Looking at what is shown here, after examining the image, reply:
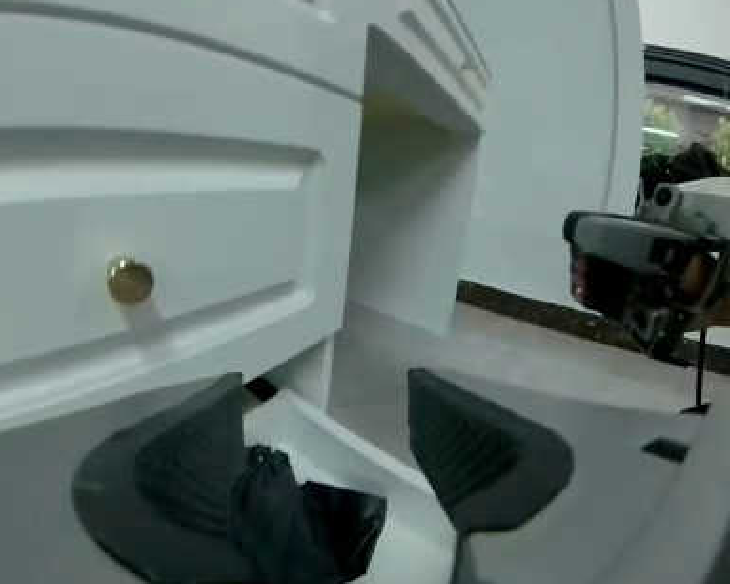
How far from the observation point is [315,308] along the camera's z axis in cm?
24.9

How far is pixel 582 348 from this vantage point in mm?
916

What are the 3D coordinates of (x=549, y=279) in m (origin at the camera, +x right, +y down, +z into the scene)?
(0.666, -0.024, 0.975)

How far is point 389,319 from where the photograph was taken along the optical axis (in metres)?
0.940

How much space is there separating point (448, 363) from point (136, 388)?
759 mm

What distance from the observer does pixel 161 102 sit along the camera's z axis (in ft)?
0.308

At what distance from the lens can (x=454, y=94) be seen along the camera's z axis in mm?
398

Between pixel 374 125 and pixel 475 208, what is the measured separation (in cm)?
48.8

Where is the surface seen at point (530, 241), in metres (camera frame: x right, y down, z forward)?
(0.597, -0.161, 0.969)

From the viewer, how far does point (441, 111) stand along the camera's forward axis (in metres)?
0.485

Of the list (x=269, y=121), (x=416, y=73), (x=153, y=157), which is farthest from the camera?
(x=416, y=73)

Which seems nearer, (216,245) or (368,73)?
(216,245)

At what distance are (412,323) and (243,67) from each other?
882 mm

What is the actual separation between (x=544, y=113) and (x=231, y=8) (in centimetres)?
109.6

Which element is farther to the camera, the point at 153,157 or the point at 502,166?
the point at 502,166

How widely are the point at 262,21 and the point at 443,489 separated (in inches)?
9.22

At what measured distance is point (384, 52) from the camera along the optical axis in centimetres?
24.1

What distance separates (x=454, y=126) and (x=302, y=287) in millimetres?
602

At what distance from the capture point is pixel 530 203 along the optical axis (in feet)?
3.049

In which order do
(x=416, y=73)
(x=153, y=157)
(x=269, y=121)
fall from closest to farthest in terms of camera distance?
1. (x=153, y=157)
2. (x=269, y=121)
3. (x=416, y=73)

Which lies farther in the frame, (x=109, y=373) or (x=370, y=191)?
(x=370, y=191)

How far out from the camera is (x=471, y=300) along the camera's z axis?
111.5 cm

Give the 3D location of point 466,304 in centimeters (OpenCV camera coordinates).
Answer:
(39.2, 5.4, 112.3)
